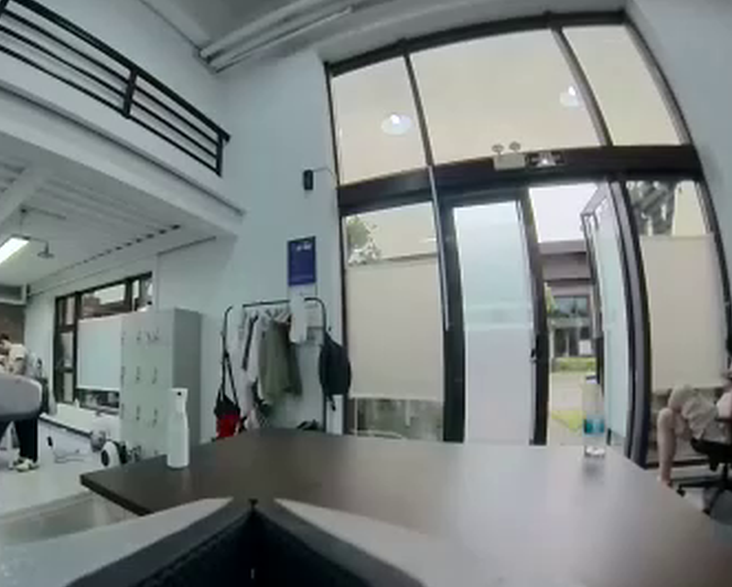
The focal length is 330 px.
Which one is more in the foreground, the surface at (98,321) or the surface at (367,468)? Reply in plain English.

The surface at (367,468) is the nearer one.

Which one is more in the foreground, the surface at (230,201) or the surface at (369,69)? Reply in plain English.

The surface at (230,201) is the nearer one.

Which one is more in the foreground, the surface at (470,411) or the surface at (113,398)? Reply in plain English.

The surface at (470,411) is the nearer one.

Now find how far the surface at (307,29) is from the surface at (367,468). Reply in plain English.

They're about 4.15 m apart.

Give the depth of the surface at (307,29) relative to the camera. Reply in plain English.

Approximately 3.22 m.

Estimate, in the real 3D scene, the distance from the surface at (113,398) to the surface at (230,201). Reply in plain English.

3.33 m or so.

